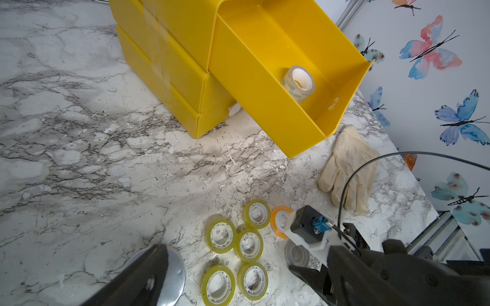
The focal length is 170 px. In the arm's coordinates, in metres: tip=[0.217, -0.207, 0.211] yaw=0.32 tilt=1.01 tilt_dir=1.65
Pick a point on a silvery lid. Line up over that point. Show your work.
Silvery lid: pixel (176, 272)
Where the gripper would land: (200, 255)
Error right in the image ≈ -0.031 m
Error up in the image ≈ -0.015 m
Image right, in the arm's axes = (cos(yaw), sin(yaw)) = (cos(0.32), sin(0.32)) = (0.949, 0.315)
Image up, in the arm's axes = (-sin(yaw), cos(yaw)) = (-0.315, 0.949)
Move = error right * image right + error up * image up = -0.031 * (0.949, 0.315) + (-0.015) * (-0.315, 0.949) = (-0.025, -0.024) m
Target = tip + move = (0.217, -0.207) + (-0.025, -0.024) = (0.192, -0.231) m
Length of the move = sqrt((-0.025)^2 + (-0.024)^2) = 0.035 m
Lined up to begin with (within 0.02 m)? 0.035 >= 0.02, so no
